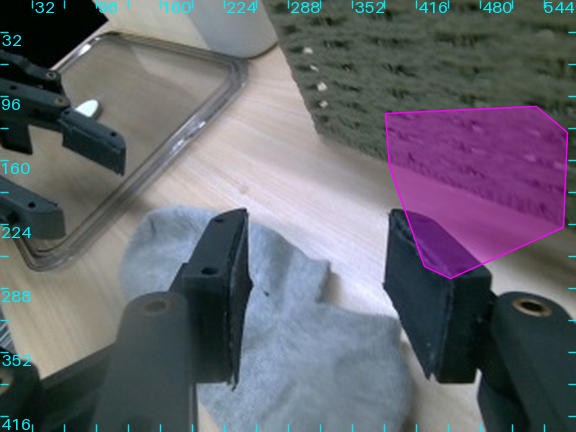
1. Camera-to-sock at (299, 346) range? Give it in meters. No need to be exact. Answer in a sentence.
The photo places the sock at (299, 346) at a depth of 0.15m.
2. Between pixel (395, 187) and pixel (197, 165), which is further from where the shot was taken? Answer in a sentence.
As for pixel (197, 165) and pixel (395, 187), the farther away is pixel (197, 165).
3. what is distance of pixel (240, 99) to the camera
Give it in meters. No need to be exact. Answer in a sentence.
Pixel (240, 99) appears at a camera distance of 0.27m.
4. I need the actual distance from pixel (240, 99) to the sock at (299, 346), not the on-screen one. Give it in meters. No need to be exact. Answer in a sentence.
In the real scene, pixel (240, 99) and the sock at (299, 346) are separated by 0.18m, point to point.
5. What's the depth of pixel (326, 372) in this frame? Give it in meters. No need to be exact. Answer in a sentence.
The camera's distance to pixel (326, 372) comes out to 0.14m.
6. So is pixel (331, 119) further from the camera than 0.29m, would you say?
nope
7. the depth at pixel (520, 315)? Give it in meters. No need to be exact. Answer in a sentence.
From where the picture was taken, pixel (520, 315) is about 0.07m away.
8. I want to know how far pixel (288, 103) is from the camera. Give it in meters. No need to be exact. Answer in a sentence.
The range from the camera to pixel (288, 103) is 0.25m.
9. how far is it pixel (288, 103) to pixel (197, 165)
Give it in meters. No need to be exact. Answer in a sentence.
The distance of pixel (288, 103) from pixel (197, 165) is about 0.07m.
